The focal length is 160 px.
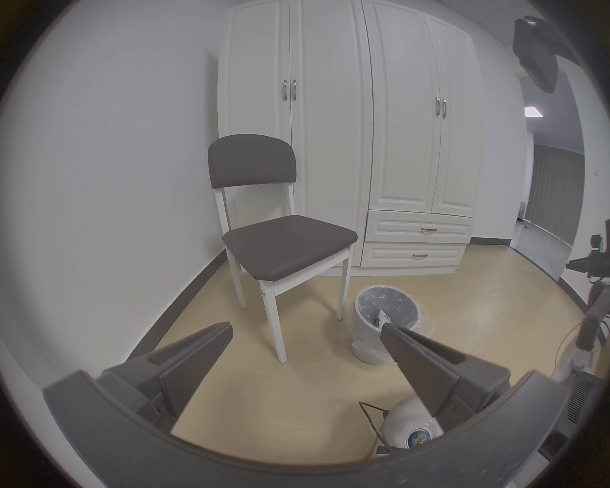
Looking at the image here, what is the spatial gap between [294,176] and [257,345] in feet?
2.524

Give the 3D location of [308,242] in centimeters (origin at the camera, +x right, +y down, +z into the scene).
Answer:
(1.4, -0.9, 49.4)

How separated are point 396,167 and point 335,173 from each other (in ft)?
1.053

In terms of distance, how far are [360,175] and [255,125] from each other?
1.918 ft

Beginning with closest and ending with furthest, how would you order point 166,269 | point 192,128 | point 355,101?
point 355,101
point 166,269
point 192,128

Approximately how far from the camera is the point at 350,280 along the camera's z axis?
1.023 metres

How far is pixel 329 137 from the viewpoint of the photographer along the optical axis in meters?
0.704

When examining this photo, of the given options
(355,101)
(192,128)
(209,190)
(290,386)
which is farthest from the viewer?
(209,190)

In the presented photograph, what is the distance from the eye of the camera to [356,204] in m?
0.839

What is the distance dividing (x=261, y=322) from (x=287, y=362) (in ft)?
0.778

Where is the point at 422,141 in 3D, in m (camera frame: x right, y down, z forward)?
(0.614, -0.542, 0.654)

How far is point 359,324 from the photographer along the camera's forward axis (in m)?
0.461

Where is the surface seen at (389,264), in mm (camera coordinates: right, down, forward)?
(545, 126, 983)

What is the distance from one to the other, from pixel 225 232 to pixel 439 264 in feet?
4.309

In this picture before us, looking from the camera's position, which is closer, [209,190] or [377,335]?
[377,335]

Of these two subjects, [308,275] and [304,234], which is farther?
[304,234]

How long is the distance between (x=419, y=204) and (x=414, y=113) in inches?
19.46

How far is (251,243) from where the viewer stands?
49.2cm

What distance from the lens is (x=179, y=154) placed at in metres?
0.701

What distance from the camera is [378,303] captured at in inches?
23.35

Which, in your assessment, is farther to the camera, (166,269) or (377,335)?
(166,269)

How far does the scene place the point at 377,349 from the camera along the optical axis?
16.45 inches

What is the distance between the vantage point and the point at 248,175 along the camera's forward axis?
59.8 centimetres
